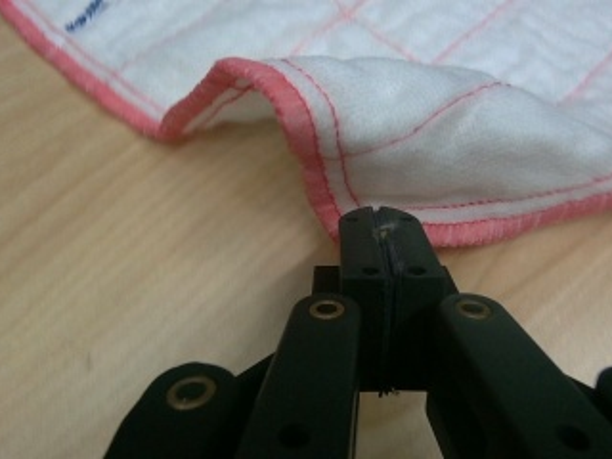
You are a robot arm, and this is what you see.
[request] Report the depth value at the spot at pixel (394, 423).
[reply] 0.103 m.
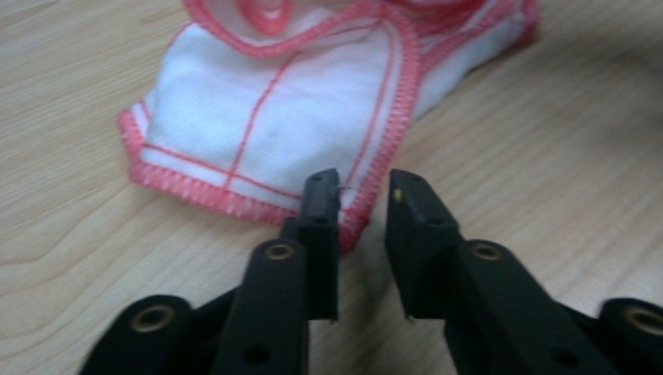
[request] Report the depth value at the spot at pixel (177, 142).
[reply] 0.098 m.
